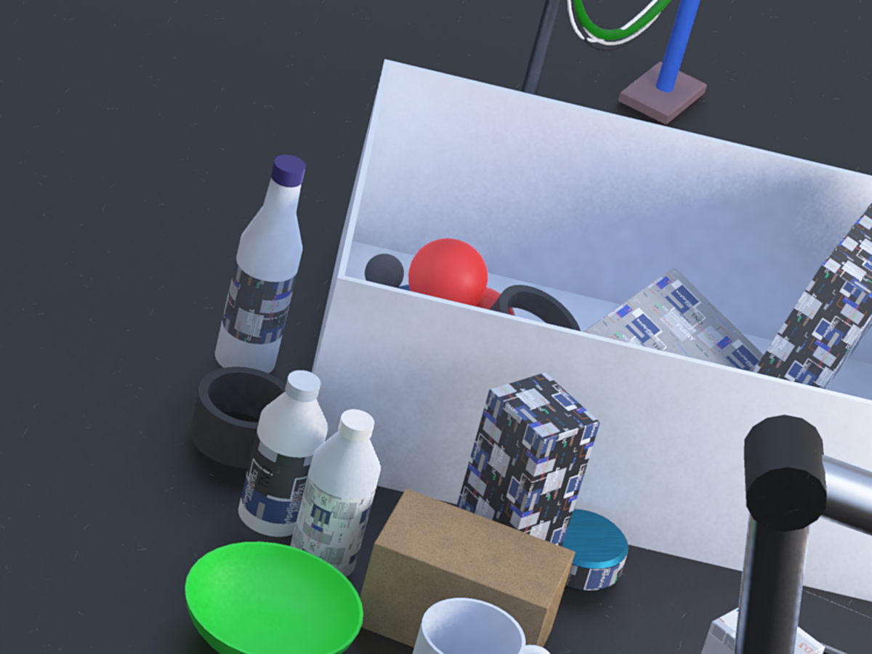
Along the viewing direction, how far away is the box at pixel column 458, row 565 in m? A rough figure will do.
3.1 m.
Camera distance of the bottle at pixel column 283, row 457 in m? A rough figure will do.
3.2 m.
What's the distance from my viewpoint to the can at pixel column 594, row 551 in m? A rough figure will do.
3.3 m.
What's the as-the-crow-flies distance from the bottle at pixel column 283, row 457 to the box at pixel column 458, row 565 in m? A rough figure will do.
0.2 m.
Say the depth of the surface at column 266, row 451. (in m) A rough figure will do.
3.2 m.
